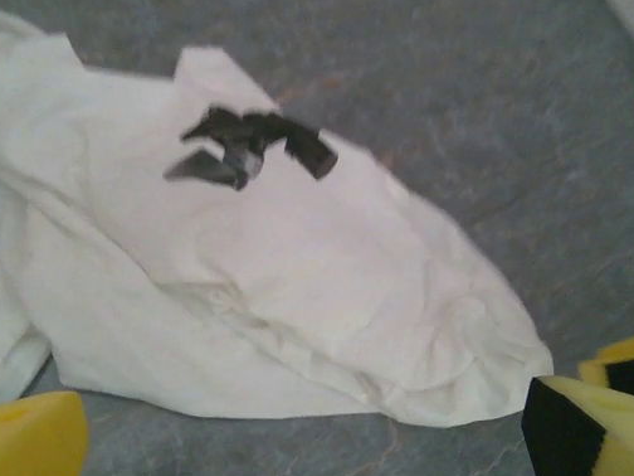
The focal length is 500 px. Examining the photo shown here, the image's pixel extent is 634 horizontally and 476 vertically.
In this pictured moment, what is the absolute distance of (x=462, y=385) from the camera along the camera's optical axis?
36.6 centimetres

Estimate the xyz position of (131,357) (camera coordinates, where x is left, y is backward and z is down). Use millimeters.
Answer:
(128, -339, 82)

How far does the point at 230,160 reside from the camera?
346 mm

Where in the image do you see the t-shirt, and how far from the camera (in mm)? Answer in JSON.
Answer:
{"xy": [215, 282], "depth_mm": 332}

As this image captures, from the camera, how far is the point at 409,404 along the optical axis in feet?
1.194

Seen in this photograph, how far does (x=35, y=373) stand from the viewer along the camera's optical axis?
322mm

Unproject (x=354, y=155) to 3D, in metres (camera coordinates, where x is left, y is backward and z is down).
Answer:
(-0.030, -0.409, -0.068)

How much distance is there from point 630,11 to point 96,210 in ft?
2.143

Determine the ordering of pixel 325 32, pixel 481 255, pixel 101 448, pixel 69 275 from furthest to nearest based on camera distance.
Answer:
1. pixel 325 32
2. pixel 481 255
3. pixel 69 275
4. pixel 101 448

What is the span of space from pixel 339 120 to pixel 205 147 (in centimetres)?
16.1

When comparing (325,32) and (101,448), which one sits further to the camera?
(325,32)

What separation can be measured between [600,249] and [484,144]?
5.76 inches

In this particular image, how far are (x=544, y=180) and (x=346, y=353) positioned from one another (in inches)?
11.17

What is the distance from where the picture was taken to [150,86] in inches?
15.06

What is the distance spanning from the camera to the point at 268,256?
1.086ft

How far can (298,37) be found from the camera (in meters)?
0.493

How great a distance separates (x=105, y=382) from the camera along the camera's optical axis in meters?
0.330

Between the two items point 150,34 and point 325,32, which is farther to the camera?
point 325,32
